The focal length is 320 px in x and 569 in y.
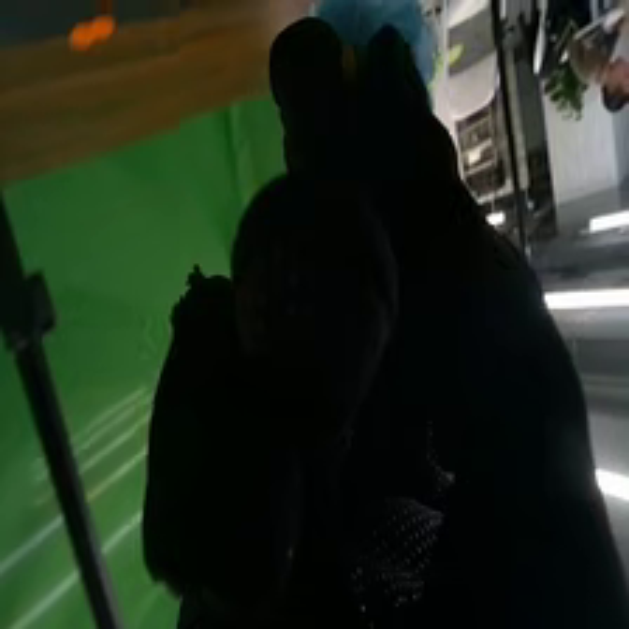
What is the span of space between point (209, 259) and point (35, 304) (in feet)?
2.84

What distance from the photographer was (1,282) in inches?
10.29

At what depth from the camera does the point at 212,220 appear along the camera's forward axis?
3.726 ft

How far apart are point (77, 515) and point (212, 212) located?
92.1 centimetres

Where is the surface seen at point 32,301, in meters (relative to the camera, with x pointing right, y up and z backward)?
(-0.247, 0.005, -0.272)

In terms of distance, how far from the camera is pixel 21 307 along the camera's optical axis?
26.8cm

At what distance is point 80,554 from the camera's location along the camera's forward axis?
11.14 inches

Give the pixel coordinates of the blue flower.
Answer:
(377, 18)

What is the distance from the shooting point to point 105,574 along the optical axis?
11.56 inches

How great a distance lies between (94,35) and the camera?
0.19m

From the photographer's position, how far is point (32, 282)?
275 mm

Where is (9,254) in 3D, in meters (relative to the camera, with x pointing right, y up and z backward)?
(-0.261, 0.028, -0.267)

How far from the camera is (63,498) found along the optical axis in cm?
27.9
